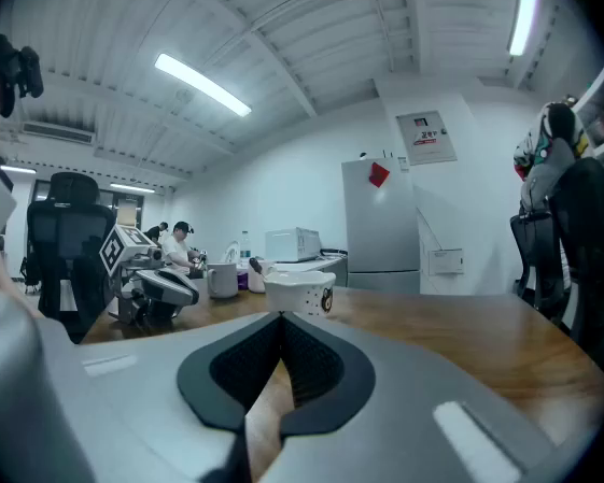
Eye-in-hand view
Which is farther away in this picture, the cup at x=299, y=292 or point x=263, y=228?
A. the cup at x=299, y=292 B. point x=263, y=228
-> B. point x=263, y=228
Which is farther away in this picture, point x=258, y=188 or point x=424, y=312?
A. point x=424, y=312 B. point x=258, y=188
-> B. point x=258, y=188
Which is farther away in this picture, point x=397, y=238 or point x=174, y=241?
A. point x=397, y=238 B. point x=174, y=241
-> B. point x=174, y=241
